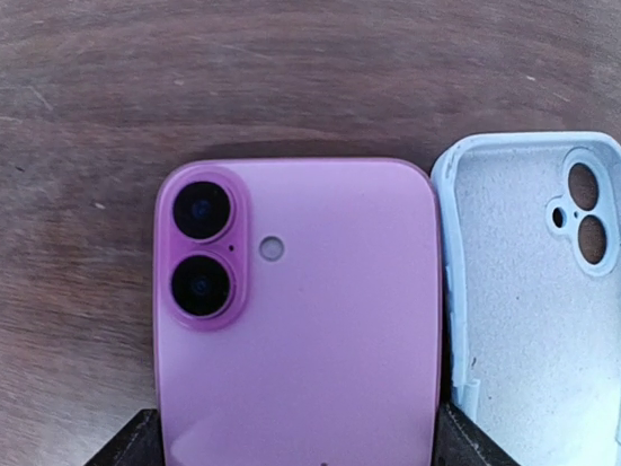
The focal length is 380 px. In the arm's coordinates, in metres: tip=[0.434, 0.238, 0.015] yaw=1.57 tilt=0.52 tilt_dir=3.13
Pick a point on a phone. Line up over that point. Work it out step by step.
Phone: pixel (299, 278)
Going straight down, the gripper lands at: (299, 432)
Gap right in the image ~ 0.001 m
Gap up in the image ~ 0.042 m
Image right, in the arm's axes = (cos(yaw), sin(yaw)) = (cos(1.57), sin(1.57)) = (0.001, 1.000)
Image up, in the arm's axes = (-sin(yaw), cos(yaw)) = (-1.000, 0.001)
Move = gap right * image right + gap up * image up = 0.001 * (0.001, 1.000) + 0.042 * (-1.000, 0.001) = (-0.042, 0.001) m
Target = tip + move = (0.434, 0.238) + (-0.042, 0.001) = (0.392, 0.239) m
Length of the move = sqrt((-0.042)**2 + 0.001**2) = 0.042 m
Lined up before the move (within 0.02 m)? 0.042 >= 0.02, so no
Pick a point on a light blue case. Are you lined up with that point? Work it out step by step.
Light blue case: pixel (549, 323)
Going straight down, the gripper lands at: (299, 432)
Gap right in the image ~ 0.077 m
Gap up in the image ~ 0.024 m
Image right, in the arm's axes = (cos(yaw), sin(yaw)) = (cos(1.57), sin(1.57)) = (0.001, 1.000)
Image up, in the arm's axes = (-sin(yaw), cos(yaw)) = (-1.000, 0.001)
Move = gap right * image right + gap up * image up = 0.077 * (0.001, 1.000) + 0.024 * (-1.000, 0.001) = (-0.024, 0.077) m
Target = tip + move = (0.434, 0.238) + (-0.024, 0.077) = (0.410, 0.315) m
Length of the move = sqrt((-0.024)**2 + 0.077**2) = 0.081 m
Lined up (within 0.02 m)? 0.081 >= 0.02, so no
